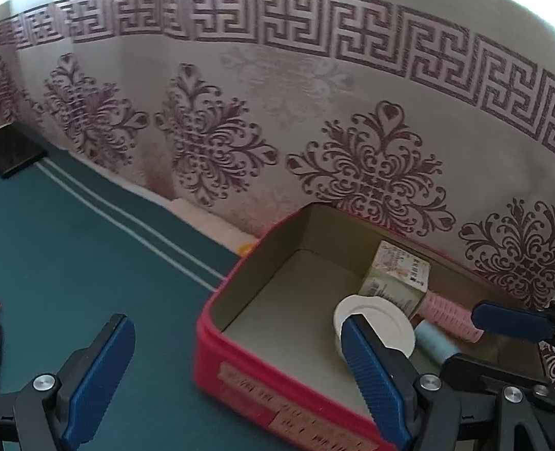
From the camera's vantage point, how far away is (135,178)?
12.85 inches

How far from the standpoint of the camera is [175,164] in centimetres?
30.4

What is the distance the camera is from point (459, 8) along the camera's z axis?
0.458 feet

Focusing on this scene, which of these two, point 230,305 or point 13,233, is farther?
point 13,233

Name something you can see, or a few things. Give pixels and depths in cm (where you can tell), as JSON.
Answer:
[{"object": "teal table", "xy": [88, 241], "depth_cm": 25.4}, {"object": "dark flat case", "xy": [13, 151], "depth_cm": 32.4}, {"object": "red tin box", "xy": [283, 399], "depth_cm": 13.6}, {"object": "white dish", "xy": [374, 317]}, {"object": "small carton", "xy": [396, 278], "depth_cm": 23.2}, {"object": "pink roller", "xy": [448, 312], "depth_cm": 24.4}]

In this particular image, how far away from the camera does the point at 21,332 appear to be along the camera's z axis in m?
0.17

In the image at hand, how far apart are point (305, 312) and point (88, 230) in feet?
0.70

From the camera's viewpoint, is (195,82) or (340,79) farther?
(195,82)

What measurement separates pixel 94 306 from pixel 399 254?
0.25 meters

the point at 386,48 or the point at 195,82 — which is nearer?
the point at 386,48

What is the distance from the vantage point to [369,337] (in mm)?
98

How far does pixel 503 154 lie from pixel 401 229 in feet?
0.37

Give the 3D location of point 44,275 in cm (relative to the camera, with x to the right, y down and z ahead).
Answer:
(-19.8, 4.3, 21.5)

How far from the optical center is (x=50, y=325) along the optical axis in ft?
0.61

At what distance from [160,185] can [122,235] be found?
8.3 centimetres

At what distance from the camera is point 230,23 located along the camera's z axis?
0.19 metres

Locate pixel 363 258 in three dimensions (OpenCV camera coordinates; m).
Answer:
(0.081, 0.030, 0.286)

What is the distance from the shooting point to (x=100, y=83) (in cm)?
24.7
